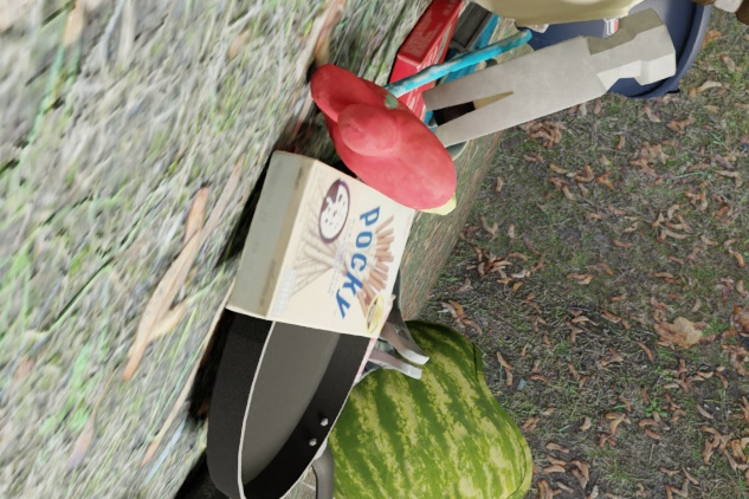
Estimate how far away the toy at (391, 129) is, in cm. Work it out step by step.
Edges: (313, 72), (450, 209)
Physical size: about 10.3 cm
Apparent size = sqrt((450 - 313)^2 + (209 - 72)^2) = 194 px
Focal length: about 1090 px
Depth = focal length * physical size / apparent size = 1090 * 10.3 / 194 = 57.9 cm
